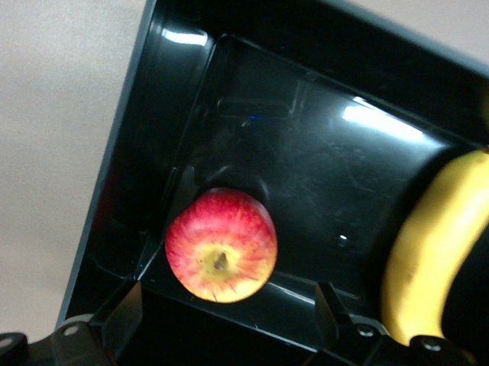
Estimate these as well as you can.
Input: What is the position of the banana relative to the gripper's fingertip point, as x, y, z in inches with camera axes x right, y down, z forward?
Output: 5.5, -1.2, 1.4
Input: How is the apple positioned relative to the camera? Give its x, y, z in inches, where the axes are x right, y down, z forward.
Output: -0.6, 1.5, 7.0
